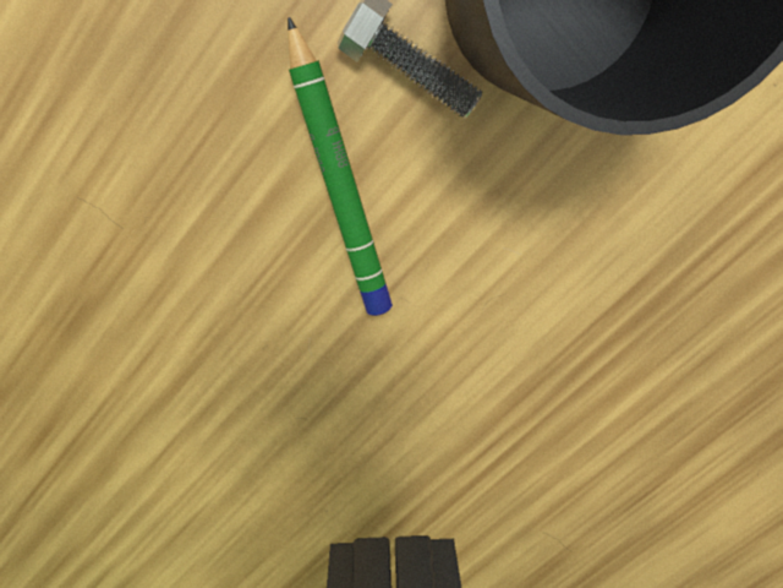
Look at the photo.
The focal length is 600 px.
How far is the bolt located at (x=406, y=56) beyond where the jaws currently end, along the gripper axis?
[1] 12.0 centimeters [2] 47.3 centimeters [3] 23.9 centimeters
=> [1] 12.0 centimeters
Gripper needs to face the bolt located at (x=406, y=56). What's the shift across and up/down?
[1] right: 0.8 centimeters; up: 9.8 centimeters [2] right: 0.8 centimeters; down: 9.8 centimeters
=> [1] right: 0.8 centimeters; up: 9.8 centimeters
How far ahead of the fingertips is the marker located at (x=337, y=173), measured along the gripper's pointing direction?
[1] 12.3 centimeters [2] 23.8 centimeters [3] 3.2 centimeters [4] 6.3 centimeters
=> [1] 12.3 centimeters
If the hand keeps moving straight where it points, how far until the fingertips are level with pixel (x=444, y=21)?
[1] 21.4 centimeters [2] 34.6 centimeters [3] 13.3 centimeters
=> [3] 13.3 centimeters
Compute the x-y correction (end-effector frame, no approach) needed to point the gripper at pixel (x=442, y=224).
[1] left: 2.3 centimeters; up: 3.6 centimeters [2] right: 2.3 centimeters; up: 3.6 centimeters [3] left: 2.3 centimeters; down: 3.6 centimeters [4] right: 2.3 centimeters; down: 3.6 centimeters
=> [2] right: 2.3 centimeters; up: 3.6 centimeters
How close are the fingertips to pixel (x=28, y=404), distance-wise?
[1] 21.7 centimeters [2] 14.3 centimeters
=> [1] 21.7 centimeters
What's the approach distance from the fingertips to pixel (x=442, y=224)?
[1] 23.1 centimeters [2] 13.3 centimeters
=> [2] 13.3 centimeters
